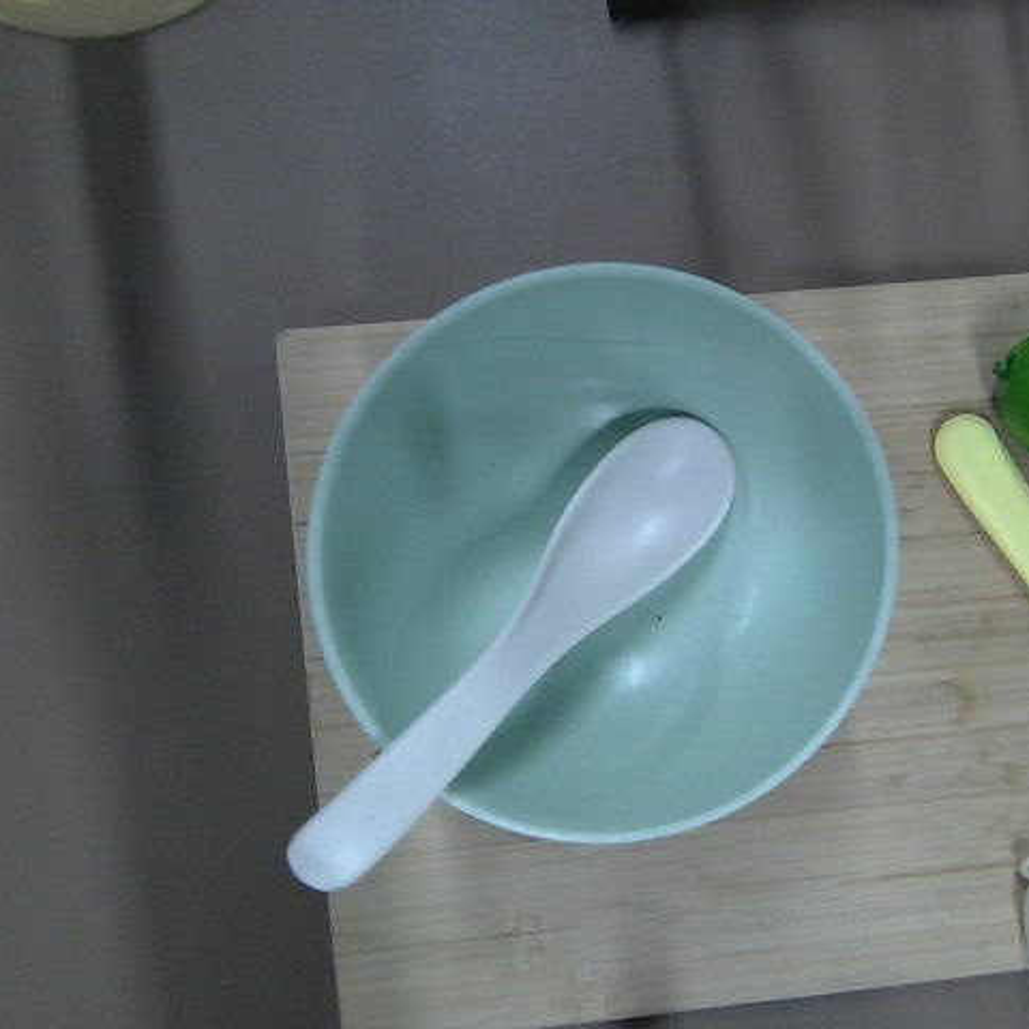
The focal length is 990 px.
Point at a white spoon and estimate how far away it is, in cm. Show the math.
Location: (654, 502)
Endpoints: (289, 865), (718, 436)
Span in pixels = √((718 - 289)² + (865 - 436)²) = 607 px
Physical span ≈ 14.8 cm
Distance from the camera = focal length × physical span / span in pixels = 990 × 14.8 / 607 = 24.1 cm
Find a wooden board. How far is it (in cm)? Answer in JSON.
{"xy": [862, 877], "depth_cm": 33.9}
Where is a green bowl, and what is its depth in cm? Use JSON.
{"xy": [721, 680], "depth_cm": 27.3}
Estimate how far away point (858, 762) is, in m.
0.338
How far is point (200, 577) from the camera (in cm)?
33.6
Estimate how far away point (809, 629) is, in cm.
25.8
